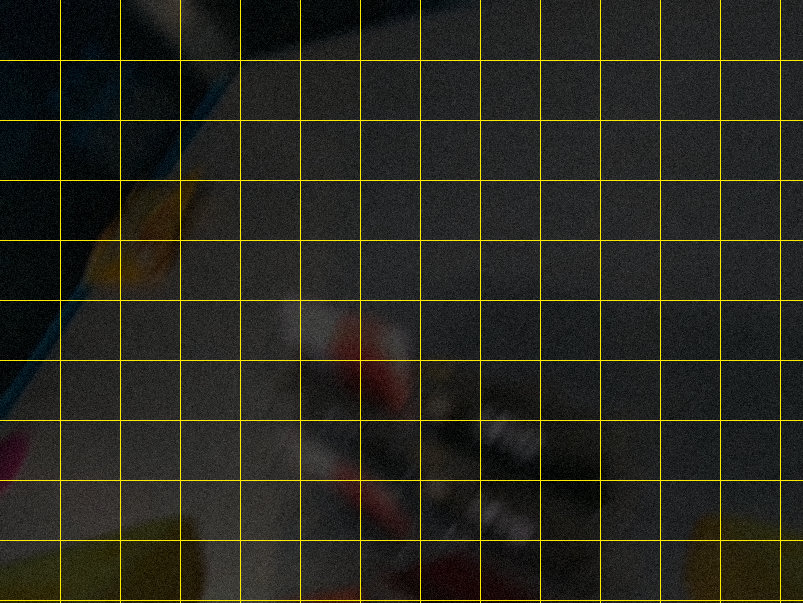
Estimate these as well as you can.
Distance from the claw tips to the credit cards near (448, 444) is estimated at 5 inches.
